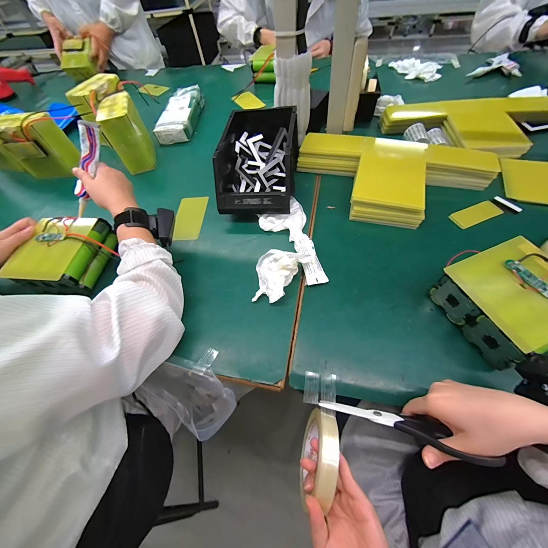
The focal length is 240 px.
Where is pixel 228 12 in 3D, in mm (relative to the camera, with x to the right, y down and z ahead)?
(-189, -1075, 996)

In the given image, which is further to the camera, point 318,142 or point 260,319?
point 318,142

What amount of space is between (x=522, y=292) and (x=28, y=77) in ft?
6.308

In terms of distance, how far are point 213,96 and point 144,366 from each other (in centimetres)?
95.6

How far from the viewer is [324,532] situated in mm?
267

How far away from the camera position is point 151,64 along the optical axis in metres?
1.173

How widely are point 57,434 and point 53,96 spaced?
4.859 ft

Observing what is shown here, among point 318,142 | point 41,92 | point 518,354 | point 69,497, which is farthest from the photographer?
point 41,92

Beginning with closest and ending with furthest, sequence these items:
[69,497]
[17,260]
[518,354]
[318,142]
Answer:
1. [518,354]
2. [69,497]
3. [17,260]
4. [318,142]

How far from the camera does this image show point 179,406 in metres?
0.402

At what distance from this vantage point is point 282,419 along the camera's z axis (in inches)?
37.79

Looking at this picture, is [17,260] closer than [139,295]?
No

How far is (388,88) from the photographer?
2.813ft

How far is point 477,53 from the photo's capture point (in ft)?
3.005

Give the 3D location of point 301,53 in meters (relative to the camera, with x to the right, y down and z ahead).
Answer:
(0.056, -0.449, 0.494)

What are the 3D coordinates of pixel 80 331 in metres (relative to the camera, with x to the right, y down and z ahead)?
(-0.206, 0.062, 0.258)

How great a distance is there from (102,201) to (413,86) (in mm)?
992

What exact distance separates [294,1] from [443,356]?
0.646 metres

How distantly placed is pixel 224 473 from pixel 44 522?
0.689 metres

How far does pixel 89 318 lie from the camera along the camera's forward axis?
0.275 m

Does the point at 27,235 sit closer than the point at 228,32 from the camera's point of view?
Yes

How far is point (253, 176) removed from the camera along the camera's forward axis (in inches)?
21.86

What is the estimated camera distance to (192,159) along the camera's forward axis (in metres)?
0.709
